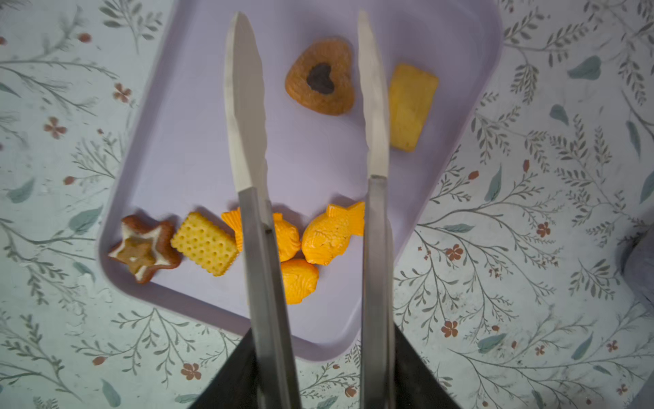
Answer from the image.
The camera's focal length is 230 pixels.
**Question:** Please tell me the depth of pixel (520,289) as seen from the camera.
A: 2.5 centimetres B: 5.2 centimetres C: 23.1 centimetres D: 10.9 centimetres
**Answer:** C

**Question:** What is the distance between the camera and pixel (111,129)?
A: 4.5 centimetres B: 17.2 centimetres C: 2.3 centimetres D: 8.8 centimetres
**Answer:** B

**Question:** Using depth, how far is pixel (438,385) from pixel (111,129)?
A: 24.2 centimetres B: 44.2 centimetres
**Answer:** A

**Question:** checking depth order, pixel (452,320) or pixel (278,207) nearer the camera?
A: pixel (278,207) B: pixel (452,320)
**Answer:** A

**Question:** Depth estimate for pixel (307,314), please.
A: 4.6 centimetres B: 21.2 centimetres C: 9.8 centimetres
**Answer:** B

**Question:** depth of pixel (322,91)
A: 8.0 centimetres B: 1.7 centimetres C: 3.7 centimetres D: 17.0 centimetres
**Answer:** D

